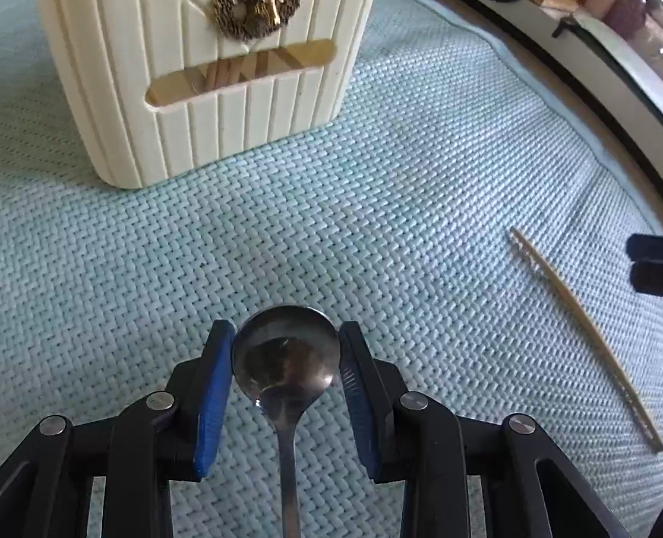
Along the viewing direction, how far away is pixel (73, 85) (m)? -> Depth: 0.107 meters.
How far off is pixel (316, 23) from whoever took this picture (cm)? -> The depth is 14.0 centimeters.
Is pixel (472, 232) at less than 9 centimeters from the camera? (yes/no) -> No
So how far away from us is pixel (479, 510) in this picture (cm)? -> Roughly 13.4 centimeters from the viewpoint.
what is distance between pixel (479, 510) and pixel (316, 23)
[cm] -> Straight line: 23.6 centimeters.
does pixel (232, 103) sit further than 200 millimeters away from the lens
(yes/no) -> No
